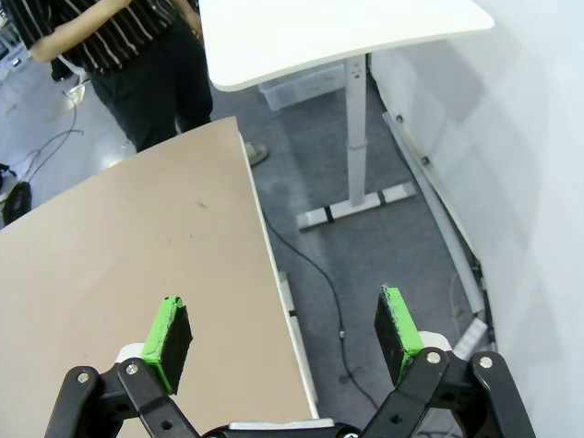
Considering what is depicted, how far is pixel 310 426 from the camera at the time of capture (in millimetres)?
71

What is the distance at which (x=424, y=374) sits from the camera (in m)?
0.081

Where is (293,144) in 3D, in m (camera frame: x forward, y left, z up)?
(1.568, -0.009, 0.355)

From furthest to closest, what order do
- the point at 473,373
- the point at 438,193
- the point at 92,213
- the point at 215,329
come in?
1. the point at 438,193
2. the point at 92,213
3. the point at 215,329
4. the point at 473,373

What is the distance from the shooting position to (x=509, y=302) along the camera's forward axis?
36.34 inches

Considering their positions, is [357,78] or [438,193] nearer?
[357,78]

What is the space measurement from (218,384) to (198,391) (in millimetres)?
28

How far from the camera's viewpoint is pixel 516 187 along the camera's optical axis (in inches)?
31.01

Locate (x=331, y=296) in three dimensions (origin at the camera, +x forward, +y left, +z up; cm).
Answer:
(123.7, -15.0, -29.2)

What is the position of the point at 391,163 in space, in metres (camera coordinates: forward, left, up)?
(1.418, -0.437, 0.244)

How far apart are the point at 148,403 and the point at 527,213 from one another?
96.9 cm

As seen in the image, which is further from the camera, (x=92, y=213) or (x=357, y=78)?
(x=357, y=78)

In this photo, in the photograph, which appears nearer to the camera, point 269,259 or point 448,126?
point 269,259

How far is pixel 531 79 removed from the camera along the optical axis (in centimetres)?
59.3

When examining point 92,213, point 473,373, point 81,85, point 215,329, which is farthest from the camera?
point 81,85

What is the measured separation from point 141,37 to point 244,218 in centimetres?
56.8

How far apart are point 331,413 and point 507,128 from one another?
109.0 centimetres

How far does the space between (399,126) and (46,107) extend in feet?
9.168

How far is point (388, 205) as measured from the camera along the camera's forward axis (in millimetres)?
1341

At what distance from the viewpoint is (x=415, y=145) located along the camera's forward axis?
1386 millimetres

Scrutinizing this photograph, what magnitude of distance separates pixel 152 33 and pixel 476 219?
1150 mm

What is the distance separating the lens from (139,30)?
644 mm

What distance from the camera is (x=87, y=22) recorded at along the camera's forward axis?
1.734 feet
